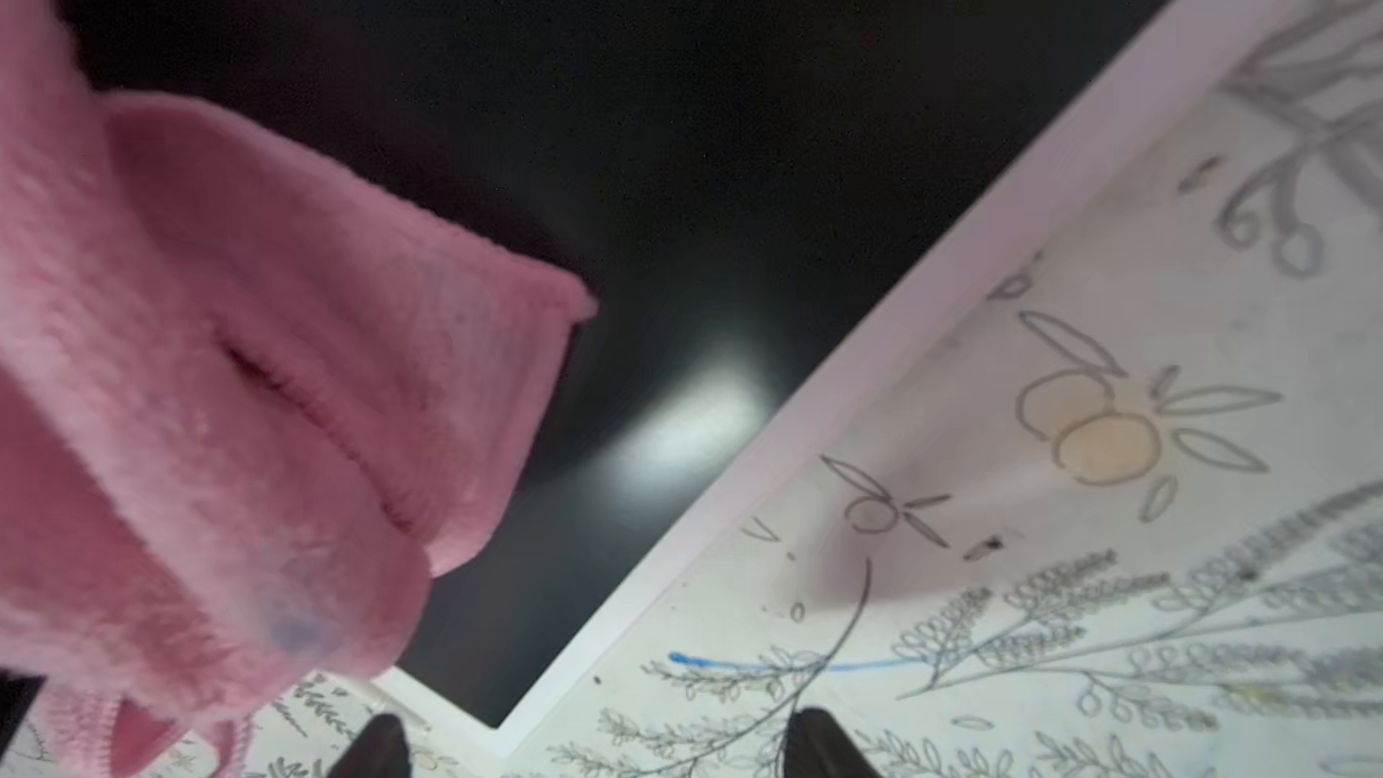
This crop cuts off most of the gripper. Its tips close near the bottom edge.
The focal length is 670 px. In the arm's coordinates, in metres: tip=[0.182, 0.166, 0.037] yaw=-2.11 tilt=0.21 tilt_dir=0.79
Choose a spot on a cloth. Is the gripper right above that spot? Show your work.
Cloth: pixel (17, 360)
Spot straight below the gripper: (639, 612)
Offset right in the image ≈ -0.060 m
Offset up in the image ≈ 0.058 m
Image right, in the arm's axes = (cos(yaw), sin(yaw)) = (cos(-2.11), sin(-2.11)) = (-0.513, -0.858)
Image up, in the arm's axes = (-sin(yaw), cos(yaw)) = (0.858, -0.513)
Move = offset right · image right + offset up · image up = -0.060 · (-0.513, -0.858) + 0.058 · (0.858, -0.513) = (0.081, 0.022) m
Goal = tip + move = (0.182, 0.166) + (0.081, 0.022) = (0.263, 0.188) m
Distance to move = √(0.081² + 0.022²) = 0.084 m
Lined up (within 0.02 m)? 0.084 ≥ 0.02, so no
